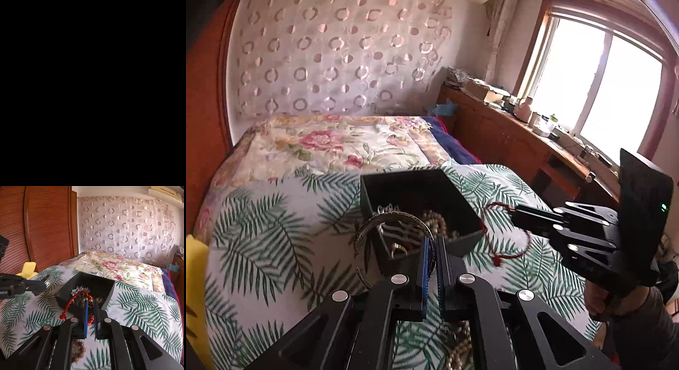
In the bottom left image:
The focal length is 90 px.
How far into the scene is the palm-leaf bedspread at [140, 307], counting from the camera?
About 0.23 m

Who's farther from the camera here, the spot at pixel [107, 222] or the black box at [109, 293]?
The spot at pixel [107, 222]

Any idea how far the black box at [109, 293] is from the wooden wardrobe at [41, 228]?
About 1.01 m

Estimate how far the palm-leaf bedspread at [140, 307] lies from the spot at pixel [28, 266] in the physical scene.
About 0.73 m

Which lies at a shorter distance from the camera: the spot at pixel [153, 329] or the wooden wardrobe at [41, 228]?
The spot at pixel [153, 329]

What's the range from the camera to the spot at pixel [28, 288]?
About 0.12 m

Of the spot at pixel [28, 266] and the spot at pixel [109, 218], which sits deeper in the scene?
The spot at pixel [109, 218]

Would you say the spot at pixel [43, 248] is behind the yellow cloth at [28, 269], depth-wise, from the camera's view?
Yes

